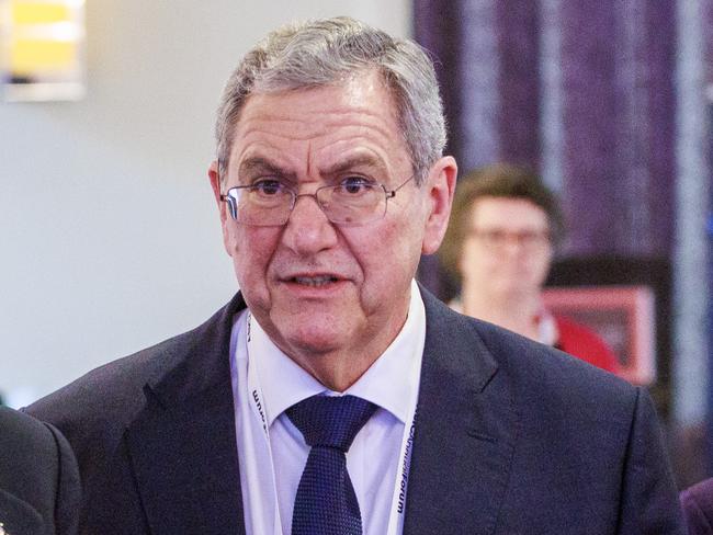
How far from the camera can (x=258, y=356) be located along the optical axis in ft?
12.8

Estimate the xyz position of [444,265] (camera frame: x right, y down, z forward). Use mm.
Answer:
(256, -5, 7480)

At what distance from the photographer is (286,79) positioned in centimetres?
361

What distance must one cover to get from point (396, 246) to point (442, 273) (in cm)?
399

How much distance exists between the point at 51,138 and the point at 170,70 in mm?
485

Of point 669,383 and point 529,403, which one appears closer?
point 529,403

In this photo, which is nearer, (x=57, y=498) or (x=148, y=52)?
(x=57, y=498)

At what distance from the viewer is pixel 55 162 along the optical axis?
28.0 feet

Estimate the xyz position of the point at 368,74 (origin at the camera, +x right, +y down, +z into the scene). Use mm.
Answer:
(17, -278, 3707)

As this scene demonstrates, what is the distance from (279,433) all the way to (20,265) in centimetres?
497

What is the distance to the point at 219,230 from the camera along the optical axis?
332 inches

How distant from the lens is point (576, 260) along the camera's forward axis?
25.0ft

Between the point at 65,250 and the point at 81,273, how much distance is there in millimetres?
96

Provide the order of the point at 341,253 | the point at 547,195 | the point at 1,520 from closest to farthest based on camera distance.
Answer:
the point at 1,520
the point at 341,253
the point at 547,195

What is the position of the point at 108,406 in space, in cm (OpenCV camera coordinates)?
(-36, 20, 379)

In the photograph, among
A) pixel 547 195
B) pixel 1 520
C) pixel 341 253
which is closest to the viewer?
pixel 1 520

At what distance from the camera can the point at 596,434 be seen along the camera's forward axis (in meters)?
3.79

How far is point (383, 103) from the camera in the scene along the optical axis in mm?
3695

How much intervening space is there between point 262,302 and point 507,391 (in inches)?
19.0

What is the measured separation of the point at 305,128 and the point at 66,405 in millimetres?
595

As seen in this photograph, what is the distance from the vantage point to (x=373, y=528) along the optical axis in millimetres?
3633

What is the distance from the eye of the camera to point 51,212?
8.56m

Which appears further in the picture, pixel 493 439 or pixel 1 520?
pixel 493 439
